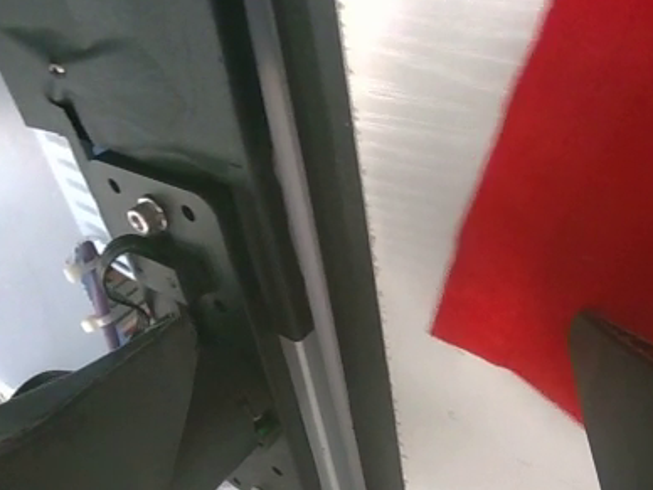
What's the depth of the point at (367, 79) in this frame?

Around 5.9 inches.

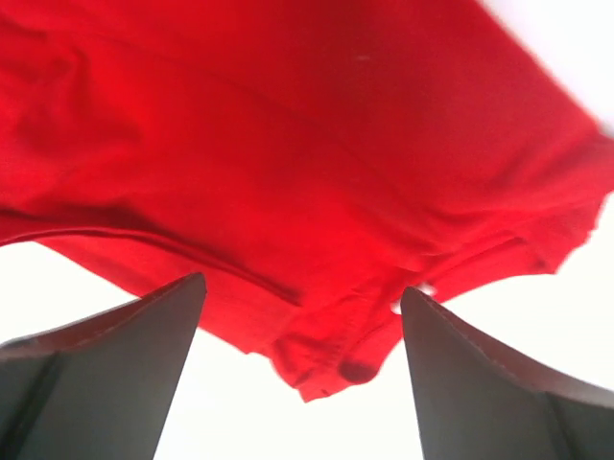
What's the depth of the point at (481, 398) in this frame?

Around 3.2 inches.

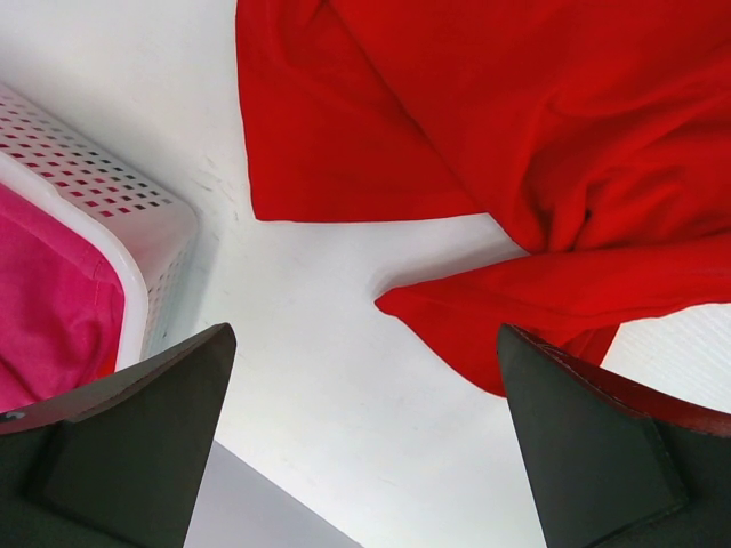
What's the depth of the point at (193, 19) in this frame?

Around 10.1 inches.

